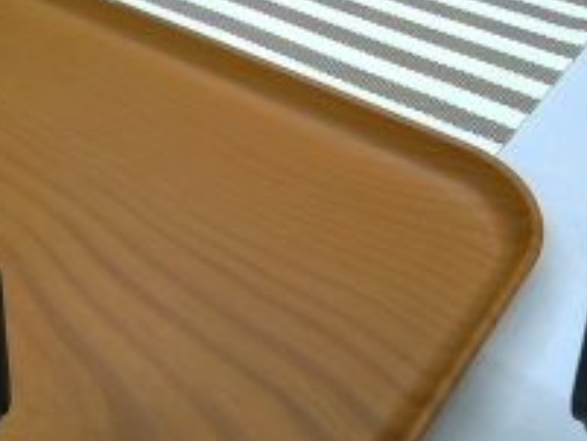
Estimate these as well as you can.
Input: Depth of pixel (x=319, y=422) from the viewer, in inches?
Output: Pixel (x=319, y=422) has a depth from the camera of 5.8 inches.
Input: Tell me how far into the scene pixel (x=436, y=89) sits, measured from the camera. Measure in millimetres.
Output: The distance from the camera to pixel (x=436, y=89) is 248 millimetres.
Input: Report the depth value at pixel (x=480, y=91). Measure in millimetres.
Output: The range from the camera to pixel (x=480, y=91) is 248 millimetres.
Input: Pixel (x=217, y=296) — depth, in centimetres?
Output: The estimated depth of pixel (x=217, y=296) from the camera is 17.0 centimetres.
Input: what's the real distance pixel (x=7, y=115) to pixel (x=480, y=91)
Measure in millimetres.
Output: The actual distance between pixel (x=7, y=115) and pixel (x=480, y=91) is close to 175 millimetres.
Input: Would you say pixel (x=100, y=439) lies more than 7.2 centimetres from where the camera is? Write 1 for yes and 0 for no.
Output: 1
